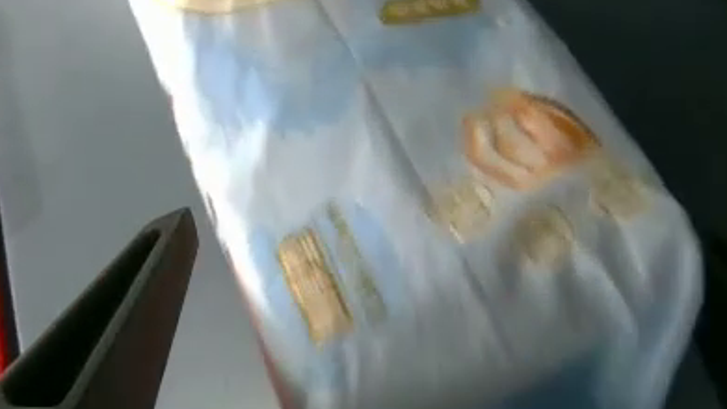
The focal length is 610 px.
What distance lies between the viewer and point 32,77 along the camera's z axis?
276mm

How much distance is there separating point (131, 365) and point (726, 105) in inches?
8.38

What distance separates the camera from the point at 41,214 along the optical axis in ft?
0.808

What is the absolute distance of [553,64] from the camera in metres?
0.116

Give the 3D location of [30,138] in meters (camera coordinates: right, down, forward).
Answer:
(-0.139, -0.027, 0.263)

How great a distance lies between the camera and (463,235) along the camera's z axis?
3.83 inches

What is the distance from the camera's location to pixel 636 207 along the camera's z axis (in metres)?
0.099

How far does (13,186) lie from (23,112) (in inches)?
1.41

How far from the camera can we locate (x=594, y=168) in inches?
4.05

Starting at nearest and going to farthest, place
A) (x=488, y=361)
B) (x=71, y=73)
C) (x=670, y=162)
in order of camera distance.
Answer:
(x=488, y=361) < (x=670, y=162) < (x=71, y=73)

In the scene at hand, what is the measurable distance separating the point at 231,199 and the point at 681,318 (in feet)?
0.253

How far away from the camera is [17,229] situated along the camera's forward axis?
0.246 m

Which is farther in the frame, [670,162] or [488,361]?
[670,162]

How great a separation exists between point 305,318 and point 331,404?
0.046 ft

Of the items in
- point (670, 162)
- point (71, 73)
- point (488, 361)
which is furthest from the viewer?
point (71, 73)

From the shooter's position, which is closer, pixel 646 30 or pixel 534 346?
pixel 534 346

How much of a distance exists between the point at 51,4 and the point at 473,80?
252 millimetres

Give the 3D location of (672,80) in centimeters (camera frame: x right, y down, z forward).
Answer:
(11.3, -4.5, 22.4)

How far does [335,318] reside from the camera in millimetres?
95

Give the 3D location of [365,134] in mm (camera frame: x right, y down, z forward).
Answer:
(1, -12, 108)

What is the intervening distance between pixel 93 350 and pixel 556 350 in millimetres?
69

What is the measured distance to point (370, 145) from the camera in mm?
107

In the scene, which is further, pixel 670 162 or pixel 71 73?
pixel 71 73
